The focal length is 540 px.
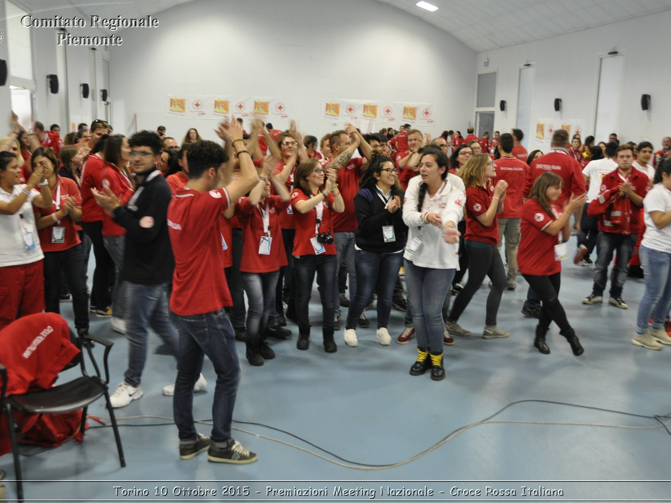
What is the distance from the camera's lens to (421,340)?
4000 millimetres

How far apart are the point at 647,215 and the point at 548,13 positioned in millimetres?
11028

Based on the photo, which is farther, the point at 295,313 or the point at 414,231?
the point at 295,313

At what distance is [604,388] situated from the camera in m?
3.87

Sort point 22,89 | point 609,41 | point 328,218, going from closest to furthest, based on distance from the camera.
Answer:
1. point 328,218
2. point 22,89
3. point 609,41

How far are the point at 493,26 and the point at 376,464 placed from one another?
15773 mm

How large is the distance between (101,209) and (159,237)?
160 centimetres

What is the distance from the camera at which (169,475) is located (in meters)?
2.72

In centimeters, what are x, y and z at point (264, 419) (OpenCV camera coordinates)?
(-43, 102, 329)

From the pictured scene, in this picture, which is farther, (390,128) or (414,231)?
(390,128)

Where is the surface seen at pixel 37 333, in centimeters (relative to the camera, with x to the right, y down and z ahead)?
(-154, 42, 282)

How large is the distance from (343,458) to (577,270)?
18.3 ft

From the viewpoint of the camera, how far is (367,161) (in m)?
5.12

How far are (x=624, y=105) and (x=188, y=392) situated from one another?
41.8 ft

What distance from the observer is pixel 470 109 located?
62.2 ft

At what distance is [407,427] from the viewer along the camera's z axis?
3.24m

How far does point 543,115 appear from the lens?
1518cm

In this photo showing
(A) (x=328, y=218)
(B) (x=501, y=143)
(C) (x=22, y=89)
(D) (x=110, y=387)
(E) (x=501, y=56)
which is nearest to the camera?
(D) (x=110, y=387)

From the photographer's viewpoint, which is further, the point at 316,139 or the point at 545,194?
the point at 316,139

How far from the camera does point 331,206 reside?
14.4 ft

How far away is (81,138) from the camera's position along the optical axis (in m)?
7.72

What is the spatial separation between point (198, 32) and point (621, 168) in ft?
45.8

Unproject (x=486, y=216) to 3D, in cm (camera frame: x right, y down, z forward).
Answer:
(118, -27, 423)
